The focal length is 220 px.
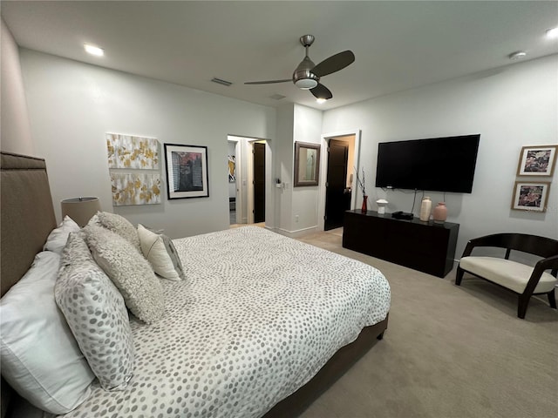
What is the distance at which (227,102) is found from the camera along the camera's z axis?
397 cm

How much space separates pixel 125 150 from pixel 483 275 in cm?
473

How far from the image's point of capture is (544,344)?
5.87 feet

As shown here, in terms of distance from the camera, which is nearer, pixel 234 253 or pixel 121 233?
pixel 121 233

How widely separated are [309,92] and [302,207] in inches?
88.4

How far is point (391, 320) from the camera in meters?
2.11

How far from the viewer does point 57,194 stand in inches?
110

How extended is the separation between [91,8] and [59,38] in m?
0.80

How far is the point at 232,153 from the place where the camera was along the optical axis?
7297mm

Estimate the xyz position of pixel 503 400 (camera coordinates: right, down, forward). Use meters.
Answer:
(1.39, 1.18, 1.37)

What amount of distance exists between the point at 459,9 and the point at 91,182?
4.32 meters

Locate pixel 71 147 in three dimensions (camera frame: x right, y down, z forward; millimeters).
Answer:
(-2629, -777, 2795)

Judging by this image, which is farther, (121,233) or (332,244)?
(332,244)

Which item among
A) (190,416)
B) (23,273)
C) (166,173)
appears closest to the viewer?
(190,416)

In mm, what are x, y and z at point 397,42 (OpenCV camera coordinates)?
(1205, -1702, 2254)

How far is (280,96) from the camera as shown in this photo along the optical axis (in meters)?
3.89

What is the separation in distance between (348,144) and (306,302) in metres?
5.02

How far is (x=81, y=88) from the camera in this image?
2779mm

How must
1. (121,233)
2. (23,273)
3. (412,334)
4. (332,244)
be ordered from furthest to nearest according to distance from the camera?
(332,244), (412,334), (121,233), (23,273)

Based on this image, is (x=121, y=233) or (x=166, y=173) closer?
(x=121, y=233)

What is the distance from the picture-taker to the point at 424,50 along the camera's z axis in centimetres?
241

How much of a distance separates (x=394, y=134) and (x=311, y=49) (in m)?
2.17

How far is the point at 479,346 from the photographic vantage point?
5.85ft
